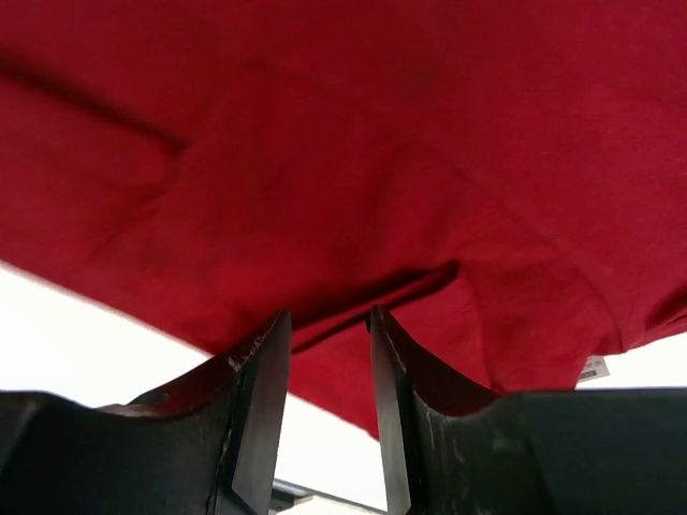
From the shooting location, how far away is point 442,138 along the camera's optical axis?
0.432ft

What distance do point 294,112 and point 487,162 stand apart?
6.4cm

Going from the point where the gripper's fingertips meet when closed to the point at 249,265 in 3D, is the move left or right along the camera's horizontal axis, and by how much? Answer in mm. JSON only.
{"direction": "left", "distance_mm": 34}

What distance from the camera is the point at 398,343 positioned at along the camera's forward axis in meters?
0.106

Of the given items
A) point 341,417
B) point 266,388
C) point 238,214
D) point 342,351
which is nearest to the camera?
point 266,388

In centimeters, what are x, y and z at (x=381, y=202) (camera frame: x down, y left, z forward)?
(-2.0, -1.3, 14.9)

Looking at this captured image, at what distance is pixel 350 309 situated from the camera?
190 millimetres

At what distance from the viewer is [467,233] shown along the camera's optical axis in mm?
157

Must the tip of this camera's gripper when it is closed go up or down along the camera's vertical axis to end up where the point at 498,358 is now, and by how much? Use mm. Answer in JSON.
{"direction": "down", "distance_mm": 27}

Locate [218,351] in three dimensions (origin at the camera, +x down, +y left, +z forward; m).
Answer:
(0.046, 0.064, 0.213)

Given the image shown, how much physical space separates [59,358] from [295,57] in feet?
0.668

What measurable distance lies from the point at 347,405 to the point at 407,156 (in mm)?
180

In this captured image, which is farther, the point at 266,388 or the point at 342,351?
the point at 342,351

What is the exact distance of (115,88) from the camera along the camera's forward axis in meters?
0.118

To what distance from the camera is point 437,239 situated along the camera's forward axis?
160 mm

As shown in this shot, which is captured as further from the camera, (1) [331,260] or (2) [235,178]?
(1) [331,260]

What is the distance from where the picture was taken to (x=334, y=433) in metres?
0.309

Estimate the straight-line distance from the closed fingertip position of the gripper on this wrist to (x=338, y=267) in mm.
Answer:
30

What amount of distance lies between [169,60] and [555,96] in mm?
110

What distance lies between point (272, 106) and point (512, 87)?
70 mm

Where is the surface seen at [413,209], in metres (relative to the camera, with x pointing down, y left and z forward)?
(-0.018, -0.024, 0.151)

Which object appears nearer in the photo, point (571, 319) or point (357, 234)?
point (357, 234)

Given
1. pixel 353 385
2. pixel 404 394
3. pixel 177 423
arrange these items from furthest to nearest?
1. pixel 353 385
2. pixel 404 394
3. pixel 177 423

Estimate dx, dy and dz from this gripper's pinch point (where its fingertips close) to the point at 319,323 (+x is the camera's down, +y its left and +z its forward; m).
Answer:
(0.010, 0.007, 0.049)

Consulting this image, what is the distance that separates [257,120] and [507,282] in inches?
4.51

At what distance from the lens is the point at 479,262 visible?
0.167 metres

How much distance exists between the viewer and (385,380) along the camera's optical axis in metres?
0.092
